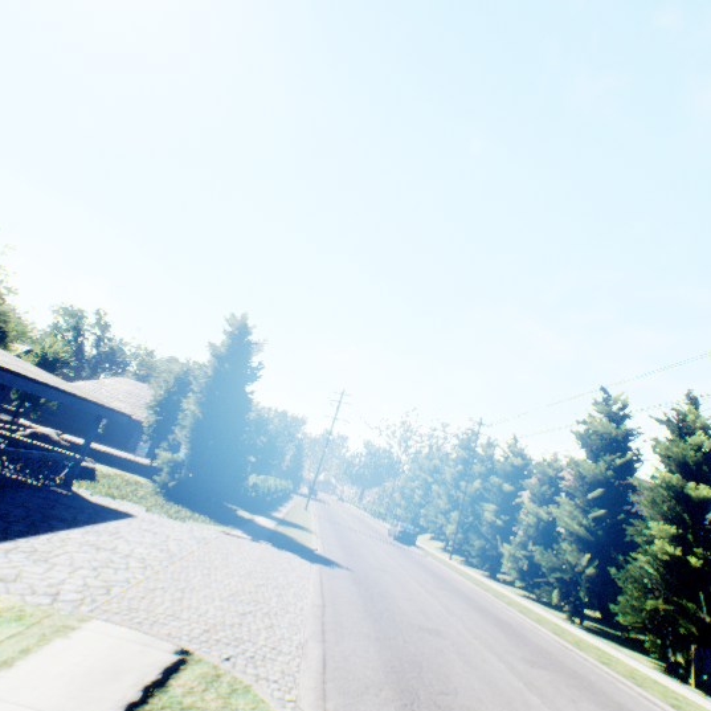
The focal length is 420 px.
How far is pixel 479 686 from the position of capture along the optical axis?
758 cm

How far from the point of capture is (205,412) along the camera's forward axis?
21988 mm

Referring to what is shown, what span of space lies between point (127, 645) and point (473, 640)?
918cm

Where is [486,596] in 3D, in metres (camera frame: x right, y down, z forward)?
(6.38, 11.81, 20.07)

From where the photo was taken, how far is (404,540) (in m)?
39.4

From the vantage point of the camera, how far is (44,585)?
626cm

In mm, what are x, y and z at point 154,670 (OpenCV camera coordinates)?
(-2286, 3605, 4691)

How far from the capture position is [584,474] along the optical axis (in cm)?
2195

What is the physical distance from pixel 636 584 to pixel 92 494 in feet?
66.7

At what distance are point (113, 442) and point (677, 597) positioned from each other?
1870 inches

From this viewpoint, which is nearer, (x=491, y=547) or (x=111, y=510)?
(x=111, y=510)

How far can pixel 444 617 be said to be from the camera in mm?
12435

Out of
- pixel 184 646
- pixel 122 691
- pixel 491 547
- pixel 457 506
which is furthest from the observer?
pixel 457 506

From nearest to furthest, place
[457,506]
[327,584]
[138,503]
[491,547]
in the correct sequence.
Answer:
[327,584], [138,503], [491,547], [457,506]

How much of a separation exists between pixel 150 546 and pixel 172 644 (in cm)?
561

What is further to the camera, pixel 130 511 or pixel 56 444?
pixel 56 444

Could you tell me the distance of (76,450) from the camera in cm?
2542

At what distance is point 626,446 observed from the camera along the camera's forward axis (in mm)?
22042

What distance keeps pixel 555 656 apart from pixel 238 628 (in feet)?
34.0

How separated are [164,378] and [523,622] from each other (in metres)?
24.3

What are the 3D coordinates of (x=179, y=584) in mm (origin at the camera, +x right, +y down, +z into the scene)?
(-3413, 4483, 8070)

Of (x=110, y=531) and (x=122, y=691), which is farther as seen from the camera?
(x=110, y=531)

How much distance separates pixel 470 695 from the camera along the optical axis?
23.0 feet
